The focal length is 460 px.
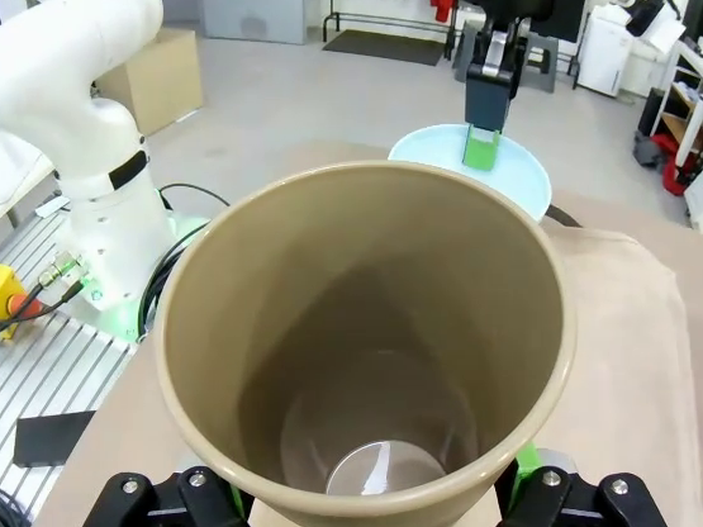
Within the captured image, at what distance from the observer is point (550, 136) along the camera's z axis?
2469 mm

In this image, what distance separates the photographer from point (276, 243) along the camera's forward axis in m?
0.137

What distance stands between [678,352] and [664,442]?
10.3 cm

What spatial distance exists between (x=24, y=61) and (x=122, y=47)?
4.62 inches

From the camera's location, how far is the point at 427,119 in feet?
8.266

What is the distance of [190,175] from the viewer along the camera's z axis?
2.103 meters

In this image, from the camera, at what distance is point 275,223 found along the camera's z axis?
0.438ft

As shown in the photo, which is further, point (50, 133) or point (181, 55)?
point (181, 55)

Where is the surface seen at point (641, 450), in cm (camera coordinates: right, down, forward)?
(21.9, 14.1, 27.9)

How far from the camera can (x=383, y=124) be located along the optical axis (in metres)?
2.448

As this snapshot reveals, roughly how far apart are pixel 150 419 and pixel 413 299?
25.7cm

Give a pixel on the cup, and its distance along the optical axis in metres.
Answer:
(366,346), 0.172 metres

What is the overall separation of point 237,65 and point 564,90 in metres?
2.445

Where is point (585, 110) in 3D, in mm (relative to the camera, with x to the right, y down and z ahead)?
(1619, -1082, 2796)

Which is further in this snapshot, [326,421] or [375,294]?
[326,421]

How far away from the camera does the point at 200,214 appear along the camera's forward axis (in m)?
1.879

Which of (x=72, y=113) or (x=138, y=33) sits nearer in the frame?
(x=72, y=113)

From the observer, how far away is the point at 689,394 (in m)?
0.316
